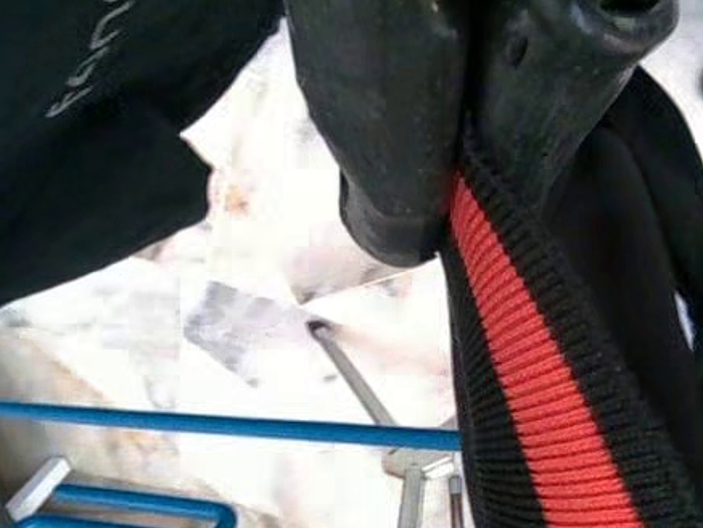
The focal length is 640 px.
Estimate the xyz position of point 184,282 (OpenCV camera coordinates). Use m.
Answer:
(-0.264, 0.030, 1.047)

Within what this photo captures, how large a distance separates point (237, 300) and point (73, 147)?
0.64 meters

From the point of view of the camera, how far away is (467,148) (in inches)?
2.61

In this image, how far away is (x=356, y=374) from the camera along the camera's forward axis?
2.924 ft

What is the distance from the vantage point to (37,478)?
1.30 metres

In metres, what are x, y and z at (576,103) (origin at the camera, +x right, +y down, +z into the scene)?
(0.021, -0.015, 0.061)

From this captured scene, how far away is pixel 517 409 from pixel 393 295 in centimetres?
90.5

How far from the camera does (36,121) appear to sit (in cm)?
34.1

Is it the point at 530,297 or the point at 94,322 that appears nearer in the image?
the point at 530,297

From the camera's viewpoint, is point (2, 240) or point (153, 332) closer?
point (2, 240)

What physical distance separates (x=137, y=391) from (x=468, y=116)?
120.8cm

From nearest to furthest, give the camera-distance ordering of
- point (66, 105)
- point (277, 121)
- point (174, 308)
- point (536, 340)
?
1. point (536, 340)
2. point (66, 105)
3. point (277, 121)
4. point (174, 308)

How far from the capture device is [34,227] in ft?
1.27

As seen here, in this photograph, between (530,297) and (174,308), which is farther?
(174,308)

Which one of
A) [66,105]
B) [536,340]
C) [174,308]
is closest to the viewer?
[536,340]

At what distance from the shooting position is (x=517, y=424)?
6.0cm

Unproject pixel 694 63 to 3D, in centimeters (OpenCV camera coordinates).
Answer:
(37.7, -22.0, 70.4)

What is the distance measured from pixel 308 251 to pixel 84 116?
57.6 cm

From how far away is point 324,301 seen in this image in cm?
99.7

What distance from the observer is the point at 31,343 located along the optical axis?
1189 mm

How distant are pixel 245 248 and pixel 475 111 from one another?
3.089 ft

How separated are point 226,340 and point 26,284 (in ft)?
2.29

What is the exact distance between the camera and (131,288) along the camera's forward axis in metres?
1.08
